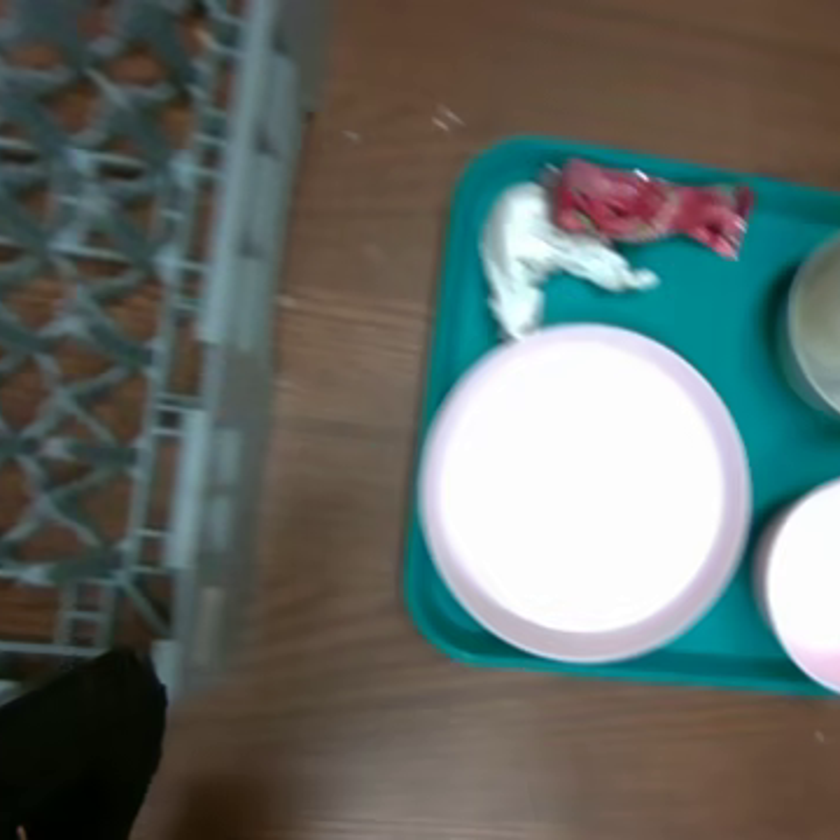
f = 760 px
Q: Give your best guess for how wide the small white plate at pixel (584, 458) is. Answer in millimeters. No need to be exact.
A: 188
Q: What's the camera depth reading for the teal tray (millimeters)? No need to be exact.
A: 465
Q: If I drew a straight line from the teal tray at pixel (708, 306) to the small white plate at pixel (584, 458), how long would it be (millimeters)? No need to be exact.
A: 123
